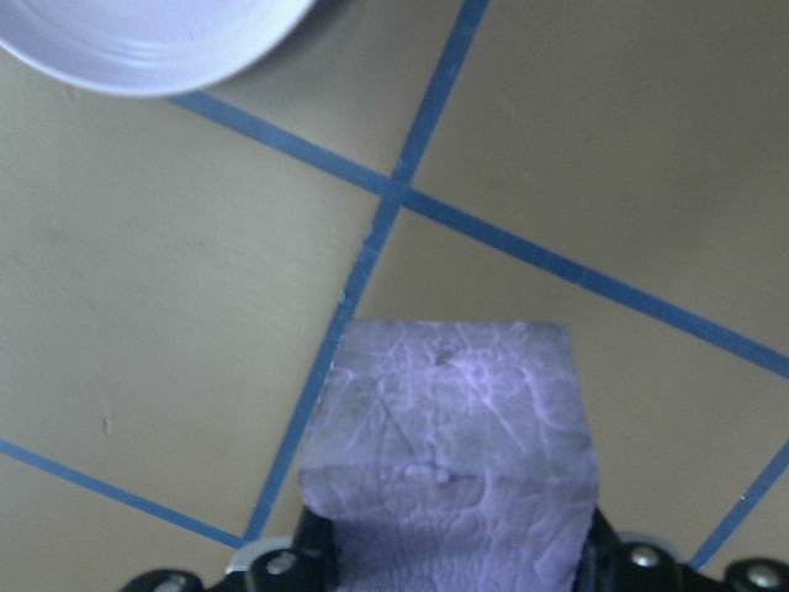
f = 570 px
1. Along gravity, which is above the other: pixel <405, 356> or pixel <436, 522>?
pixel <436, 522>
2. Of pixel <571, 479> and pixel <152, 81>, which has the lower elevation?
pixel <152, 81>
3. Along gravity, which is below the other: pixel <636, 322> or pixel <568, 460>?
pixel <636, 322>
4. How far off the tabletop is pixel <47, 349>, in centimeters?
approximately 0 cm
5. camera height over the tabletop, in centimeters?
approximately 27 cm
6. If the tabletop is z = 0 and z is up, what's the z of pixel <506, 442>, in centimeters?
approximately 16 cm
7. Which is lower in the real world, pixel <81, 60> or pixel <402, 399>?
pixel <81, 60>
